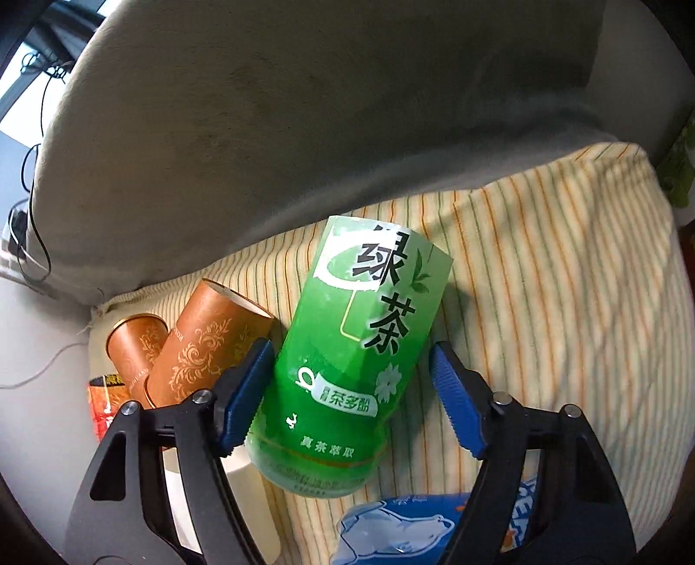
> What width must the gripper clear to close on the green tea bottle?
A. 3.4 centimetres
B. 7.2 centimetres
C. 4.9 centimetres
C
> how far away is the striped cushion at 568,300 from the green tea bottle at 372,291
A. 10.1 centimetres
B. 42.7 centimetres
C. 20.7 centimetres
A
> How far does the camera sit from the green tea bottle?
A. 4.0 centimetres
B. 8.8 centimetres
B
